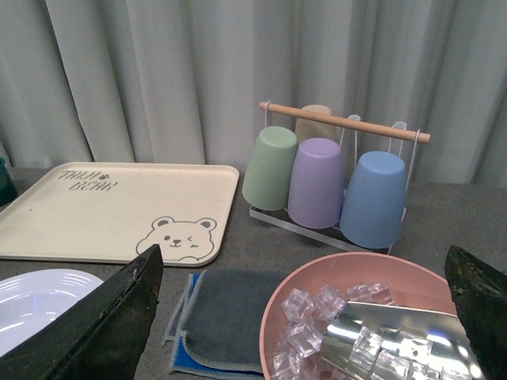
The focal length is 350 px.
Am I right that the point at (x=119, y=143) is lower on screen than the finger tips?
No

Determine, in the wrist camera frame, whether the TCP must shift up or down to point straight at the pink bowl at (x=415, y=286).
Down

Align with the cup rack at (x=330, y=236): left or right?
Right

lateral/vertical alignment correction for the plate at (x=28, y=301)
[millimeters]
298 mm to the left; 267 mm down

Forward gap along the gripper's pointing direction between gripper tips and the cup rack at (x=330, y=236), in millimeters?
327 mm

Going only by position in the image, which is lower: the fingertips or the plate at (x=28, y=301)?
The plate at (x=28, y=301)

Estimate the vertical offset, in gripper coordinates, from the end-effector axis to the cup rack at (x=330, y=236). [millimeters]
267 mm down

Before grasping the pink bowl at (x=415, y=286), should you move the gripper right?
Yes

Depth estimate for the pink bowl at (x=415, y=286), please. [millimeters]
347 mm

